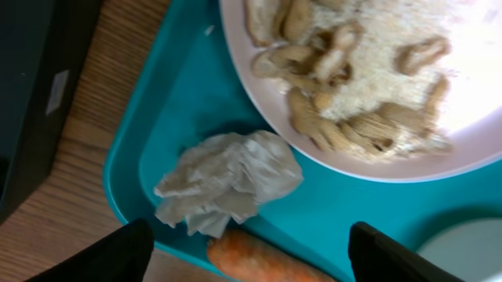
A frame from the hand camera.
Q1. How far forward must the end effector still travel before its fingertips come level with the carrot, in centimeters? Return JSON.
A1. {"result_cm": 3.5}

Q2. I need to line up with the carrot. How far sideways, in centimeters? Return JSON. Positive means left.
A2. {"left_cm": 0.3}

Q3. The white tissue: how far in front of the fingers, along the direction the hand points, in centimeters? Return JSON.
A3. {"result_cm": 3.2}

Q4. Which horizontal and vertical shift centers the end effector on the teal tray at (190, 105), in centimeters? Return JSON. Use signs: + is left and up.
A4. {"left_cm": 3.4, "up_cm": 2.7}

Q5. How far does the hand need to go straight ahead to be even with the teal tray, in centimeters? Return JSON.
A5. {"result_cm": 6.8}

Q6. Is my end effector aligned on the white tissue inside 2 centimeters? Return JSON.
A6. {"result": true}

